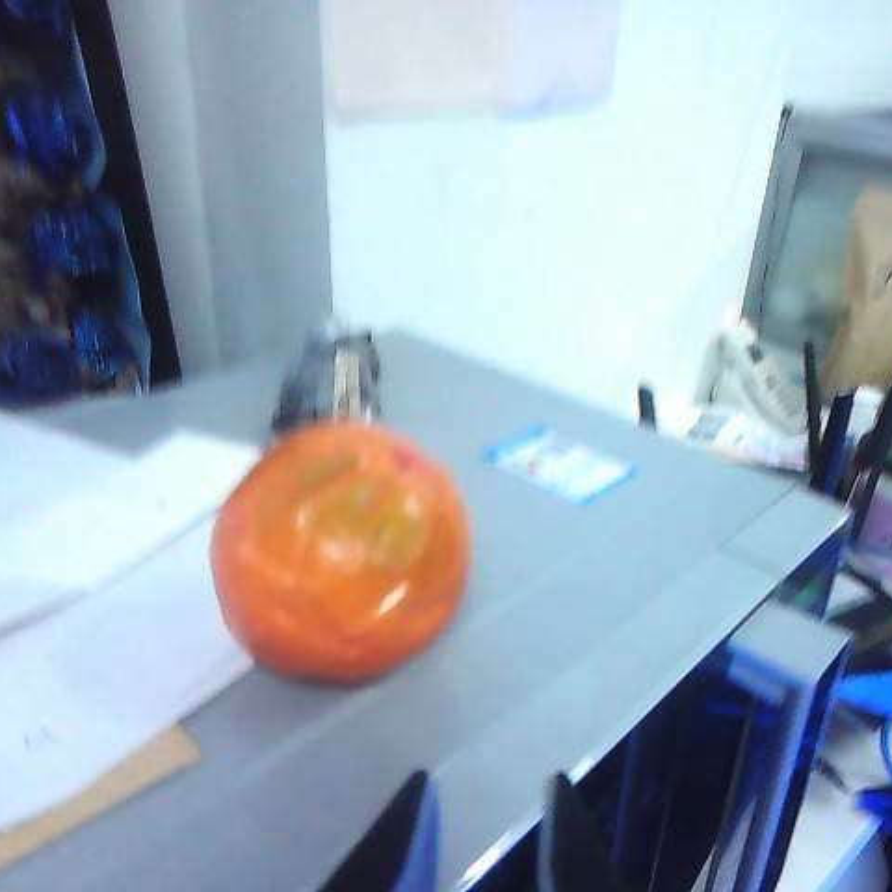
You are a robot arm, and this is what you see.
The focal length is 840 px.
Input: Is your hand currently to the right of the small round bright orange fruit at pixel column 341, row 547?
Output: yes
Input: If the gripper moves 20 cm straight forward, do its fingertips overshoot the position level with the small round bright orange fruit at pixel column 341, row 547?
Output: yes
